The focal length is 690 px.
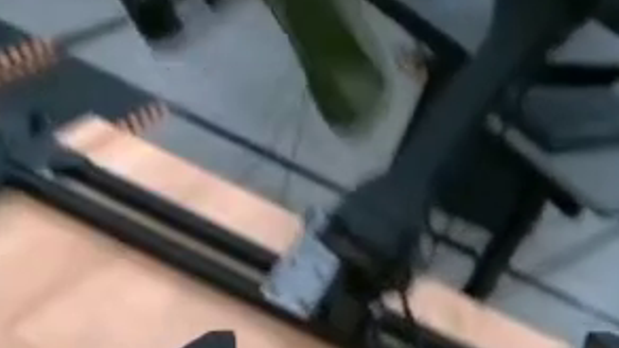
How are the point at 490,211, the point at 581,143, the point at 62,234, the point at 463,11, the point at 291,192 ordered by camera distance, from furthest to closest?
the point at 291,192, the point at 490,211, the point at 463,11, the point at 581,143, the point at 62,234

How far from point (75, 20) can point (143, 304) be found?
2.834 meters

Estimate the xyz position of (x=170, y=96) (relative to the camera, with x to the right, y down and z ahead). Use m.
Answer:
(-0.567, -0.310, 2.914)

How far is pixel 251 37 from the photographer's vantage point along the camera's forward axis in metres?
3.732

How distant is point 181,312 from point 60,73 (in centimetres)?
235.9

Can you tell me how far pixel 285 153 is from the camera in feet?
9.256

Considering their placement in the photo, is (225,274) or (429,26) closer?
(225,274)

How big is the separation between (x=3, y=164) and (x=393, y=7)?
2.537 feet

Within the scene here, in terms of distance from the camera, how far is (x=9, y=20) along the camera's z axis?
3.019 metres

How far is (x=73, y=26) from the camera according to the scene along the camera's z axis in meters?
3.155

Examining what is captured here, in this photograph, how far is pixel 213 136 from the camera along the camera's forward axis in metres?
2.761

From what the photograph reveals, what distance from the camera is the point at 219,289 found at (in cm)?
68.2

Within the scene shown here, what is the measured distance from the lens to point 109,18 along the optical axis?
3348mm

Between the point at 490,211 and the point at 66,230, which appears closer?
the point at 66,230

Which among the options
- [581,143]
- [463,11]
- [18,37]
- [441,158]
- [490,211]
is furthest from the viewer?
[18,37]

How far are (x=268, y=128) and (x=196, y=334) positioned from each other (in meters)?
2.360

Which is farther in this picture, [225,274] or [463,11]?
[463,11]

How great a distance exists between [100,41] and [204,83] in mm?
485

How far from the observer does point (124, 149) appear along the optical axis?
0.835m

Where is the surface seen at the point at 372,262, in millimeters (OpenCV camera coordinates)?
(57, 80, 614)

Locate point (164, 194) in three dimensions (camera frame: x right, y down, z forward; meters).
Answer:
(-0.162, 0.024, 0.784)

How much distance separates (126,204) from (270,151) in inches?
81.47

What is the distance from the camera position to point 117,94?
9.131 ft
